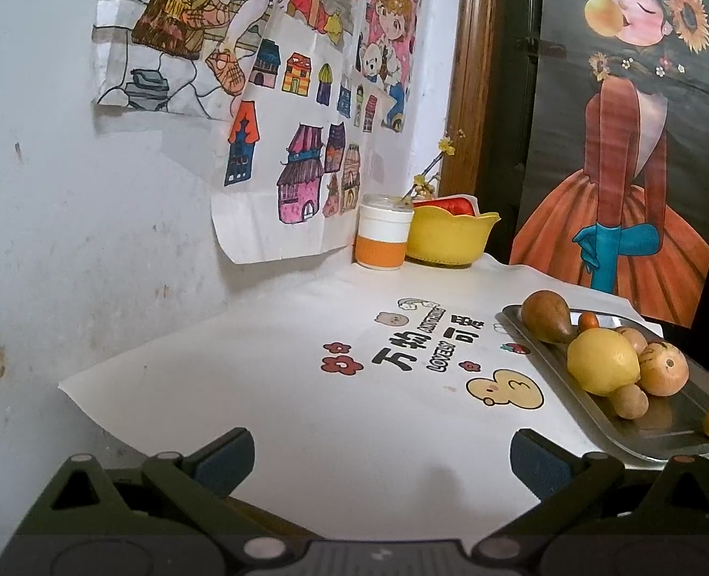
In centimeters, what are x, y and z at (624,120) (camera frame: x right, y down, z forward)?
(69.3, -46.9, 81.5)

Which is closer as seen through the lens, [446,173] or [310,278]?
[310,278]

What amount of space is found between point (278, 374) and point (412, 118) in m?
0.695

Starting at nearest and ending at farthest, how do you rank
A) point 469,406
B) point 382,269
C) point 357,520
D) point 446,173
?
1. point 357,520
2. point 469,406
3. point 382,269
4. point 446,173

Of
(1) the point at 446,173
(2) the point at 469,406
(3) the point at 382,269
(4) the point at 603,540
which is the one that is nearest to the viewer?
(4) the point at 603,540

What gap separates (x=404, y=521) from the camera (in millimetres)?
152

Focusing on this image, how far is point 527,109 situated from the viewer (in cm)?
90.6

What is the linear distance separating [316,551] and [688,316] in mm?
1243

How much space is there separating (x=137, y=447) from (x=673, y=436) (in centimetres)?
35.6

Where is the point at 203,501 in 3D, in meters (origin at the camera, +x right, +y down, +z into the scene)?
(-0.032, 0.043, 0.070)

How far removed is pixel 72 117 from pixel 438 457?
296mm

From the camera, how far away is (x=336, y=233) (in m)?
0.547

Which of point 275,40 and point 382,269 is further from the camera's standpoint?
point 382,269

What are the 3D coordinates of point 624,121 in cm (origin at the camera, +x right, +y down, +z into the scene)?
(69.1, -46.7, 81.5)

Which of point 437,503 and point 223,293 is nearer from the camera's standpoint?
point 437,503

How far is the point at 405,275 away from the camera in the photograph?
0.601 metres

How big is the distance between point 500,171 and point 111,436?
1014 mm

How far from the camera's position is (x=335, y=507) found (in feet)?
0.517

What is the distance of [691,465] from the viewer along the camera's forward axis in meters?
0.066

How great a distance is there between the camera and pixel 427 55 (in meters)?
0.767

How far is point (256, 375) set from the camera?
26.2cm

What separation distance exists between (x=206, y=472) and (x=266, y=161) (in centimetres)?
33.9

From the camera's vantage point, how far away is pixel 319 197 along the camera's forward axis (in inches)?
18.72
